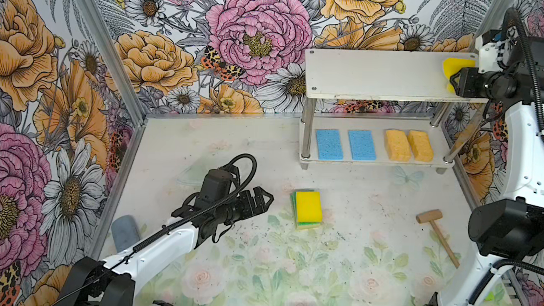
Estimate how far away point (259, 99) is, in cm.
123.5
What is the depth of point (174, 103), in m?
1.249
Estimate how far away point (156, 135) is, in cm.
120.1
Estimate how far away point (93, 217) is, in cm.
97.4
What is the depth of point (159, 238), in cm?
54.6
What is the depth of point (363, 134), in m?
1.084
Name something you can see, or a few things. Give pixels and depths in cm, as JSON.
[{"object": "green scrub sponge", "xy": [307, 204], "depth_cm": 91.8}, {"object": "small wooden mallet", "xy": [430, 215], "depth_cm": 94.6}, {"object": "white two-tier shelf", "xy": [365, 109], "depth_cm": 128.6}, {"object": "grey oval object", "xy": [124, 233], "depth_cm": 89.2}]
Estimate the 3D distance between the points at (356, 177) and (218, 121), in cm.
57.5
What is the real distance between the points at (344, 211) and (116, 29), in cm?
92.5
